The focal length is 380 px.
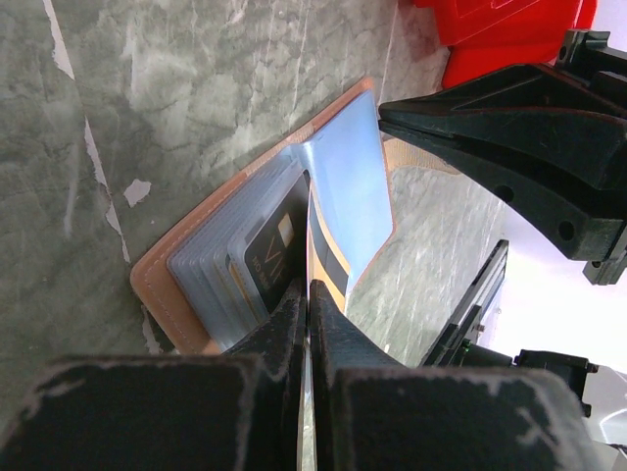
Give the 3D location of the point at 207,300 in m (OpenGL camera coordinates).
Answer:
(-0.035, -0.021, -0.128)

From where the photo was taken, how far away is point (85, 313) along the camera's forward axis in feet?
0.359

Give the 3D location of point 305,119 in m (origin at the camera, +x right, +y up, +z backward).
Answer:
(-0.003, 0.053, -0.171)

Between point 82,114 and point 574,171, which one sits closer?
point 82,114

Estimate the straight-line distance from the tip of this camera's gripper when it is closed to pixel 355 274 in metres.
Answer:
0.073

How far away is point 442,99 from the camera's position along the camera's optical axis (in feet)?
0.667

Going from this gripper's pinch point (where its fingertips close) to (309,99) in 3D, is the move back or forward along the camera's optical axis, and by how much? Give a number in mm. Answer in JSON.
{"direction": "forward", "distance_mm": 20}

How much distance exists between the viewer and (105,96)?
4.02 inches

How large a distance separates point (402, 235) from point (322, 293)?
0.176m

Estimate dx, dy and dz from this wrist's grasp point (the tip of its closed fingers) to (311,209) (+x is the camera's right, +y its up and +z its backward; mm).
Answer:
(-2, 31, -13)

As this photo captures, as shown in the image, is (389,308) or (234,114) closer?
(234,114)

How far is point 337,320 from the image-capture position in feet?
0.324

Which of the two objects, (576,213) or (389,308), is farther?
(389,308)

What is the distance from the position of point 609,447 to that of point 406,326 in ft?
0.828

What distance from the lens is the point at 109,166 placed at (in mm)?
107

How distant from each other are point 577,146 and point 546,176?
23 mm

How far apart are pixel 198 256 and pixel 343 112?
101mm

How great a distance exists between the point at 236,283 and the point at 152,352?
4.0 cm

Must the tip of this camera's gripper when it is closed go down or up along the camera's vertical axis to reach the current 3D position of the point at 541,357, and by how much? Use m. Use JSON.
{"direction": "down", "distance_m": 0.117}

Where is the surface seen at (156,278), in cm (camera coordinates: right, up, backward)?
(-4.9, -1.3, -12.1)

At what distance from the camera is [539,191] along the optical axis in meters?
0.157

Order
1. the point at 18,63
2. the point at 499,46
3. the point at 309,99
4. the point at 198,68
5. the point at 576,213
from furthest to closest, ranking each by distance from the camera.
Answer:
the point at 499,46 → the point at 309,99 → the point at 576,213 → the point at 198,68 → the point at 18,63

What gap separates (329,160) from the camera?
0.573 feet

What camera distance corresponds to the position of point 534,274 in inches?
27.06

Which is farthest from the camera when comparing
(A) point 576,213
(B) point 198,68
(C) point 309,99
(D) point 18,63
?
(C) point 309,99

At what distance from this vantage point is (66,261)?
0.102 meters
